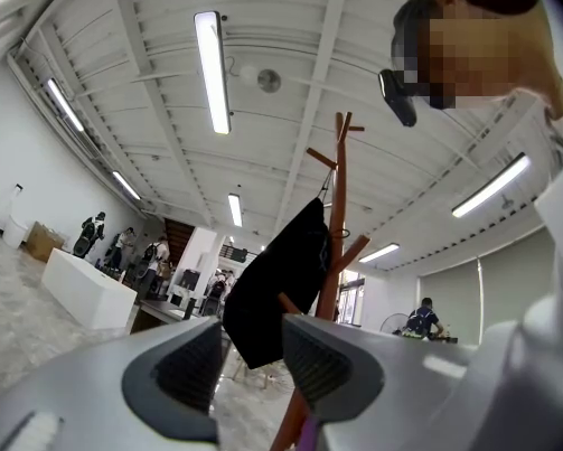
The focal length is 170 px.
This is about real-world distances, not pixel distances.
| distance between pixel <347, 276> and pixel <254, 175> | 4.3 metres. |
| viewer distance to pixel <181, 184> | 3.3 metres. |
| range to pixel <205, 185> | 3.2 metres. |
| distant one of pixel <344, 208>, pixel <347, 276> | Pixel <347, 276>. |
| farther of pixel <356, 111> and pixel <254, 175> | Pixel <254, 175>. |
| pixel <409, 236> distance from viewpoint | 3.1 metres. |
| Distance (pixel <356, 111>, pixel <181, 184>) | 3.4 metres. |
